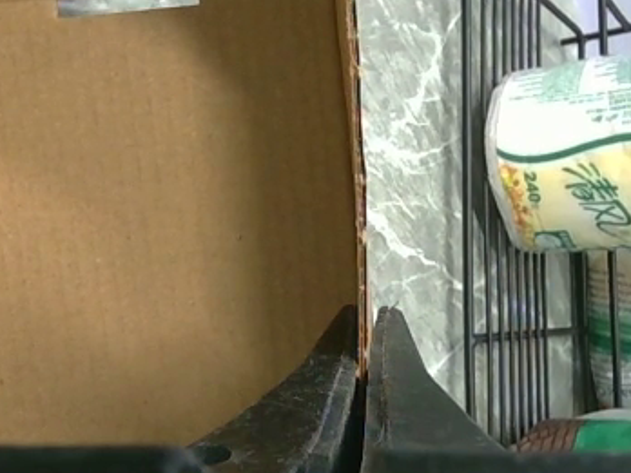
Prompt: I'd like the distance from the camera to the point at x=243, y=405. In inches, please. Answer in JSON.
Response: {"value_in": 6.6}

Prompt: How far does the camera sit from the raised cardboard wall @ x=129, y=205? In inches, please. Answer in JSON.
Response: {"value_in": 6.7}

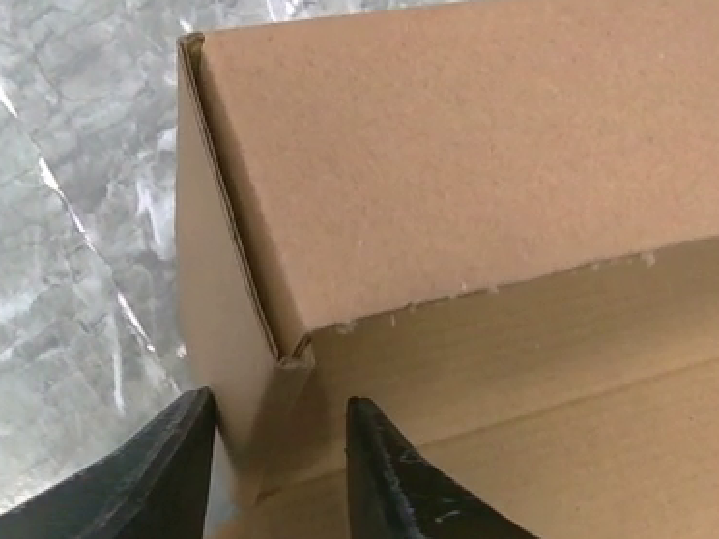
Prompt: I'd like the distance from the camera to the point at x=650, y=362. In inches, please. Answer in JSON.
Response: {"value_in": 8.3}

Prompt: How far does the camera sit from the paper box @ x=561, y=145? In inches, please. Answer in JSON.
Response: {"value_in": 4.3}

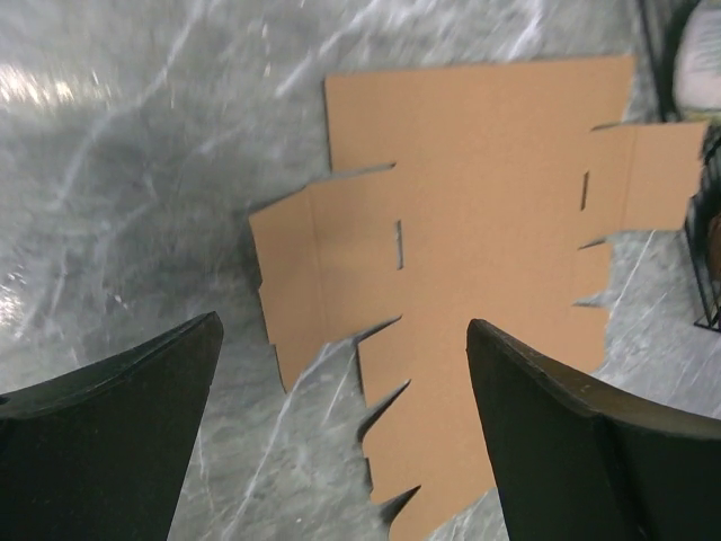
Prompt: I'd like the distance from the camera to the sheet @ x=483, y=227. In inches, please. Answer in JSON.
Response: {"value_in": 11.6}

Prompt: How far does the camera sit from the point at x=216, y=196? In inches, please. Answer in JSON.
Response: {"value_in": 7.9}

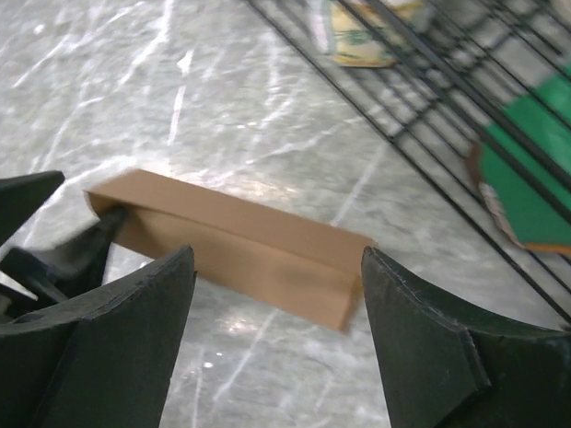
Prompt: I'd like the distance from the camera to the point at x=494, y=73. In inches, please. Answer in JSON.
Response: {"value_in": 12.1}

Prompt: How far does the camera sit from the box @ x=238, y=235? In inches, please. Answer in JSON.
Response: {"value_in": 9.2}

